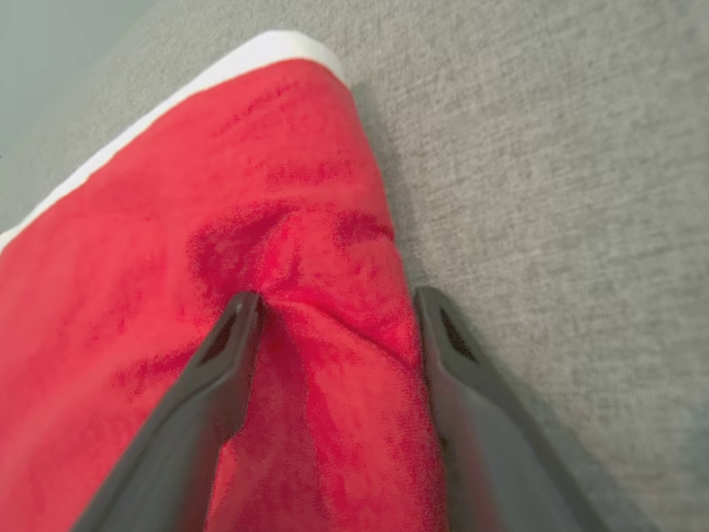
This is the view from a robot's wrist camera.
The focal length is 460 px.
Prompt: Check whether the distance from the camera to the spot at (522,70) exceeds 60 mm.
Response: yes

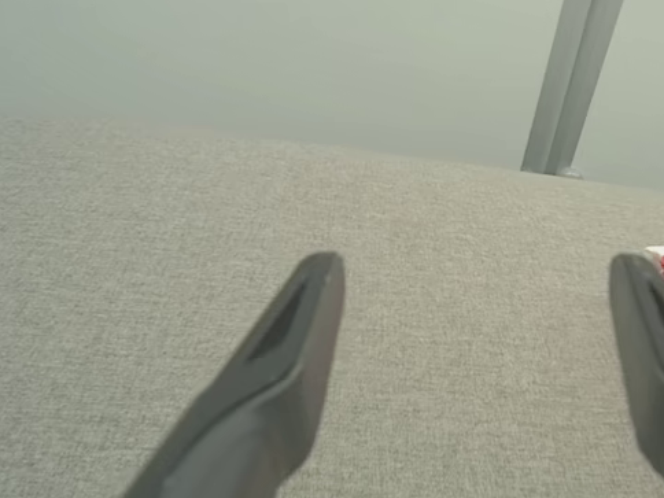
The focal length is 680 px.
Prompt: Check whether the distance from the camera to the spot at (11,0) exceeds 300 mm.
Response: yes

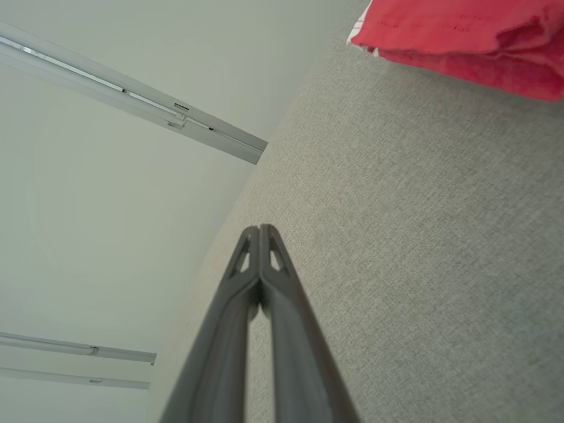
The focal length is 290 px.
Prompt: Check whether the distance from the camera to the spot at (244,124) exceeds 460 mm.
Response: yes

